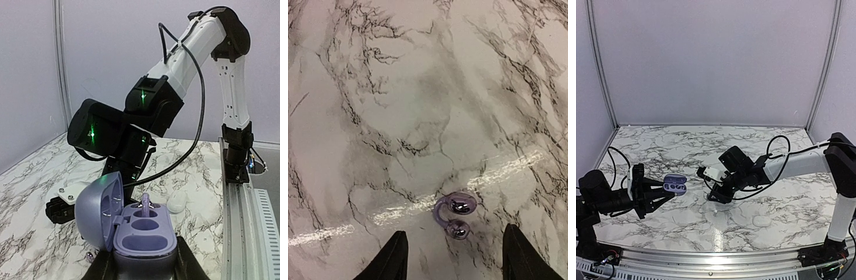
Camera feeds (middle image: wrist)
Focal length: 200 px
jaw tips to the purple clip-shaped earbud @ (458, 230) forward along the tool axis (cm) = 2.3
